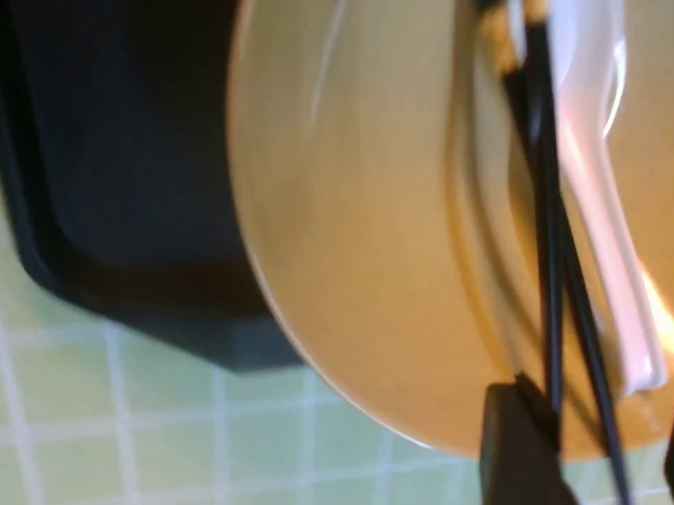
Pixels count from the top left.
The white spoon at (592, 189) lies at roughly 7.9 inches from the camera.
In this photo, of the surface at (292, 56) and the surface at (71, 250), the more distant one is the surface at (71, 250).
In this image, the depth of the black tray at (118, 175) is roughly 9.0 inches.
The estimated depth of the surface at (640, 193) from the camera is 8.8 inches.
